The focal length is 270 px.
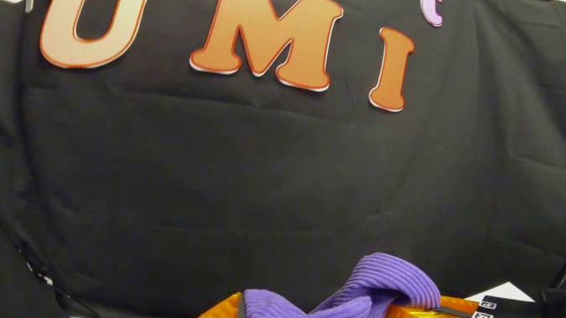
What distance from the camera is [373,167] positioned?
726 millimetres

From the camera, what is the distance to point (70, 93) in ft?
1.533

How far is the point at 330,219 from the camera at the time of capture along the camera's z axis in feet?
2.423

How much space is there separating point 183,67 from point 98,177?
36.7cm

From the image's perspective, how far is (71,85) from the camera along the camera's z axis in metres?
0.462

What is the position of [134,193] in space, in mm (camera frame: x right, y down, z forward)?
(-367, 96, 587)

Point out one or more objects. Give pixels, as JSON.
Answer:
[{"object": "purple ribbed knit garment", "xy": [334, 304]}]

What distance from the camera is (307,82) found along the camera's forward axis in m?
0.623

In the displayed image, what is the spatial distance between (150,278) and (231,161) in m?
0.495

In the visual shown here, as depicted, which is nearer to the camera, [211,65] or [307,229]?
[211,65]

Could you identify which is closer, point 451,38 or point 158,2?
point 158,2

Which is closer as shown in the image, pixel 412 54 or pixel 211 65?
pixel 211 65

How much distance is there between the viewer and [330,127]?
0.664 metres

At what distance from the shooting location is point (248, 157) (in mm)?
641

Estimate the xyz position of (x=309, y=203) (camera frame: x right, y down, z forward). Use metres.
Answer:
(0.074, 0.133, 0.709)

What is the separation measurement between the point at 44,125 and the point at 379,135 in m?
0.881

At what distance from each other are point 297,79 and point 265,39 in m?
0.131

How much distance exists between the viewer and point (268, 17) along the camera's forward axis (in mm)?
552
